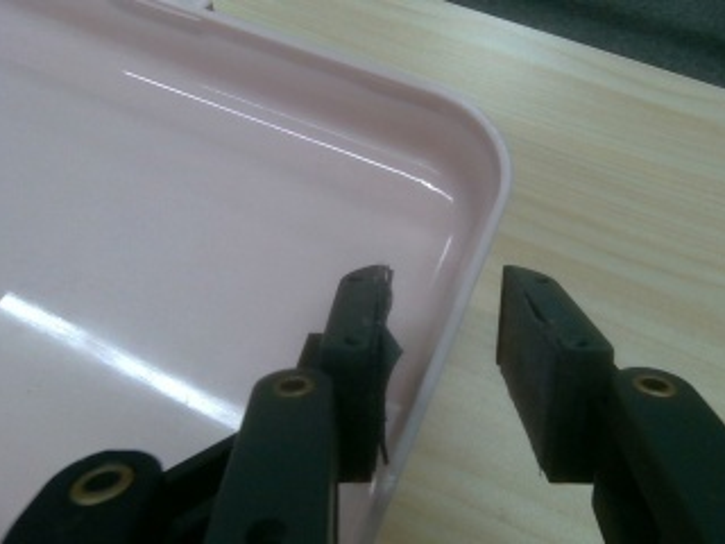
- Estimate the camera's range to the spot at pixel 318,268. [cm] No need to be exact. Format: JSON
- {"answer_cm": 20}
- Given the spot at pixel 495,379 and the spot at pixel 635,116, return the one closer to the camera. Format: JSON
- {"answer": "spot at pixel 495,379"}
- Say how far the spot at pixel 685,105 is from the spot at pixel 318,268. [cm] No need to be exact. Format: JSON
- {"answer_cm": 20}
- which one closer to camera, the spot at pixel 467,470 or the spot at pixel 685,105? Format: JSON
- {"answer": "spot at pixel 467,470"}
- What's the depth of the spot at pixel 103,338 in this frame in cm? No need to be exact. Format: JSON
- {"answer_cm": 20}
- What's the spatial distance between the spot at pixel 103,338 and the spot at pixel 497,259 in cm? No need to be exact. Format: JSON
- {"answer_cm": 17}
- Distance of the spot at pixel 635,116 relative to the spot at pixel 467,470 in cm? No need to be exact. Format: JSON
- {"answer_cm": 19}
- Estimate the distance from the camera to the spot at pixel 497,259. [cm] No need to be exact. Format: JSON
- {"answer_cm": 22}
